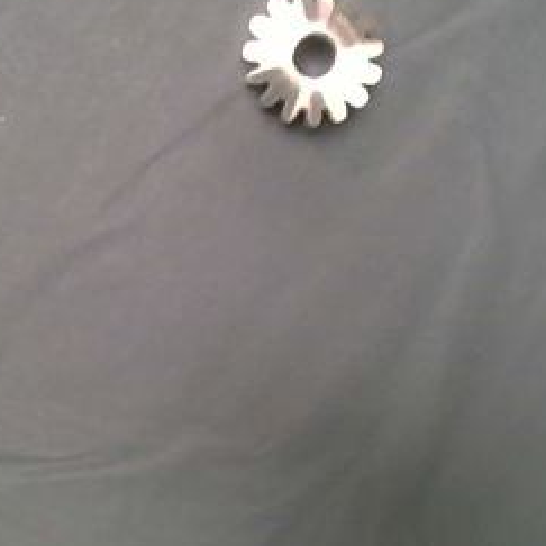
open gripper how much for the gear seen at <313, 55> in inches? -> The span of the gear seen at <313, 55> from edge to edge is 1.8 inches.
